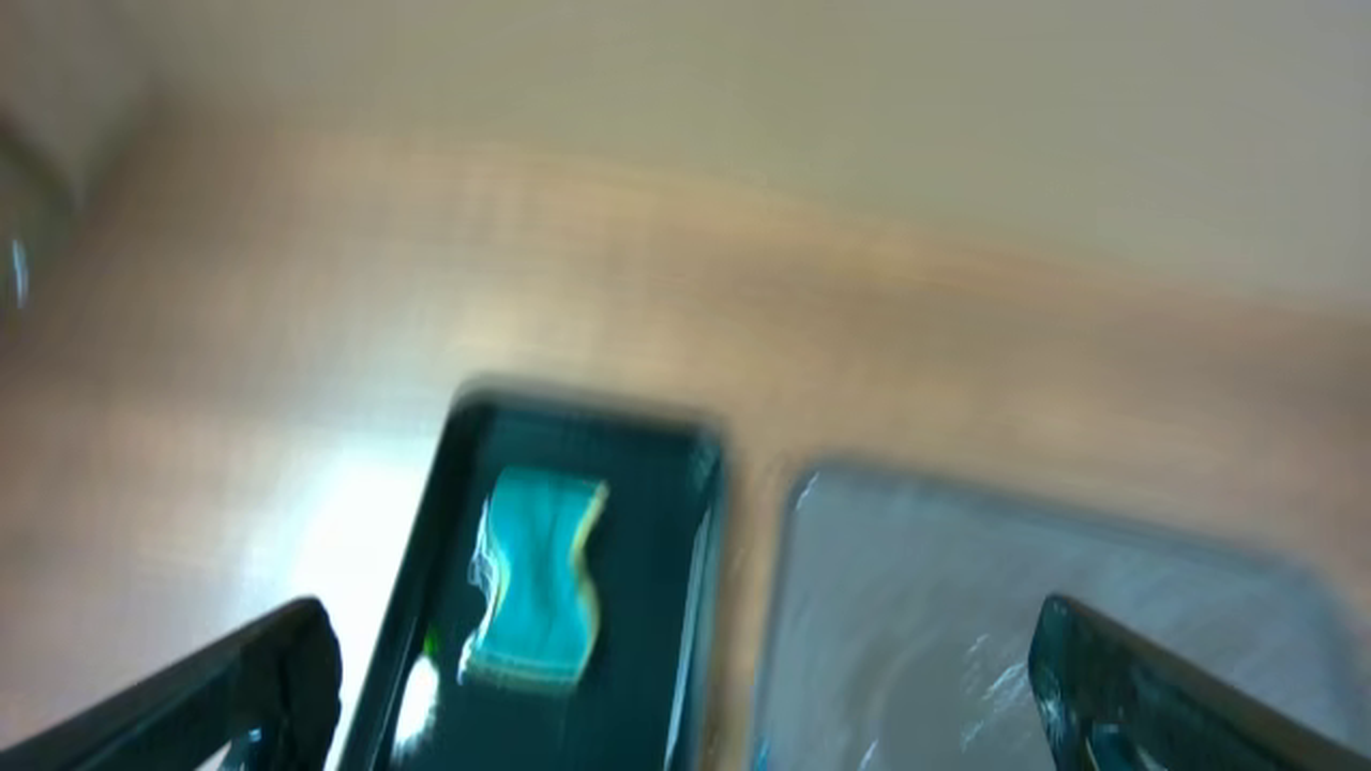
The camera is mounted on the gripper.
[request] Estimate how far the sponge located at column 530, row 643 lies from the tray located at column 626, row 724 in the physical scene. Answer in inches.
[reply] 3.0 inches.
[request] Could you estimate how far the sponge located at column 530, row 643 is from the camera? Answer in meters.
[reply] 0.409 meters.
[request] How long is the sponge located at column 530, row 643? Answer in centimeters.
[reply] 12.9 centimeters.
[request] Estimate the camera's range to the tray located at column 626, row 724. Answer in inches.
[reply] 16.2 inches.
